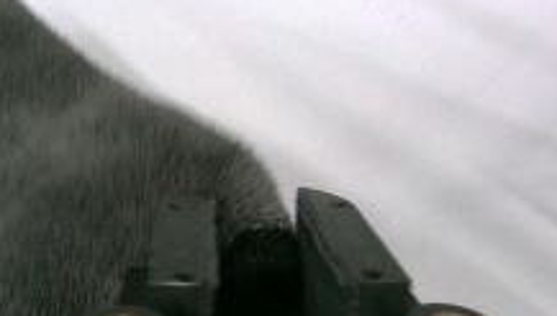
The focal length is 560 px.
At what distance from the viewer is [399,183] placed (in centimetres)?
15.4

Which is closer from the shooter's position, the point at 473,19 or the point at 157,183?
the point at 157,183

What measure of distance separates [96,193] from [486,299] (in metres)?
0.09

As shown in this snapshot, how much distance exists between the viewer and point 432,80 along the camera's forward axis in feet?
0.58

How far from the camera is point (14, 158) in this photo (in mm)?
125

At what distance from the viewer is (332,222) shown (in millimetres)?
89

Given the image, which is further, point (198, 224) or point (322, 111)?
point (322, 111)

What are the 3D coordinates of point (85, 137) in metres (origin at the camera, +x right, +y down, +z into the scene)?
(-0.046, -0.005, 0.129)

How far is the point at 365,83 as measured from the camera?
17.7 cm

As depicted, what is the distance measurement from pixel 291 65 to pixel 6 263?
111 millimetres

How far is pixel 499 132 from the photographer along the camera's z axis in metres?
0.16

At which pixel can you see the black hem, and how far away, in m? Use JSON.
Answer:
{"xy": [257, 265], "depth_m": 0.087}

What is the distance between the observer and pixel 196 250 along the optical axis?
0.262 ft

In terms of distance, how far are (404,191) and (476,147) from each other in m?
0.03

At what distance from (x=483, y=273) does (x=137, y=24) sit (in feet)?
0.45

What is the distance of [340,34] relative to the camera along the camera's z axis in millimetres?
190

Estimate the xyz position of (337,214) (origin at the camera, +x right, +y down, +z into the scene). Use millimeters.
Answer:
(9, 9, 93)

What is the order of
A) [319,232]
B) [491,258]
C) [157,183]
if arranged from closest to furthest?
[319,232] → [157,183] → [491,258]
